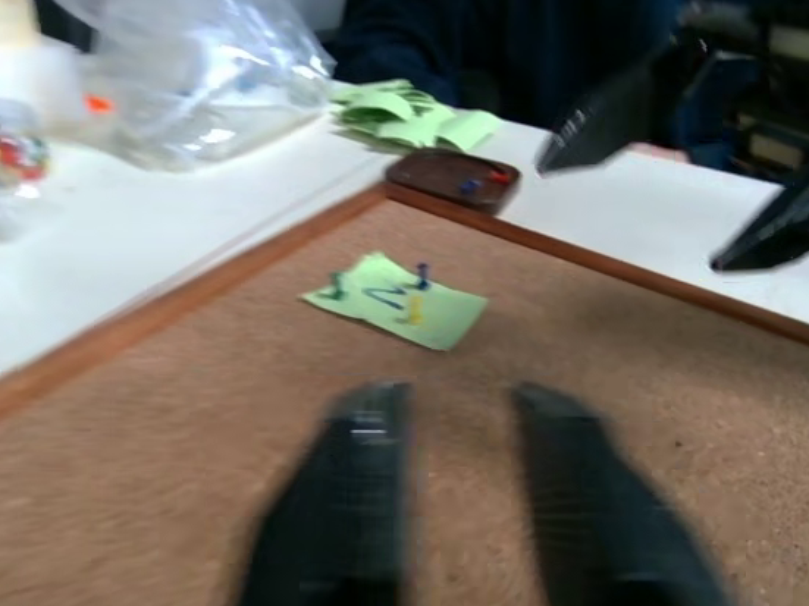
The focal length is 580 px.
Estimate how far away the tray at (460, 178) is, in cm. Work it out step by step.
Physical size ≈ 9.3 cm
Opposite edges: (398, 160), (513, 194)
Size in pixels = √((513 - 398)² + (194 - 160)²) = 120 px
Depth = focal length · physical size / size in pixels = 580 · 9.3 / 120 = 45.0 cm
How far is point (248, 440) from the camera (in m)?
0.204
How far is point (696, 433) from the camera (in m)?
0.228
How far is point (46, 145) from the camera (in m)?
0.395
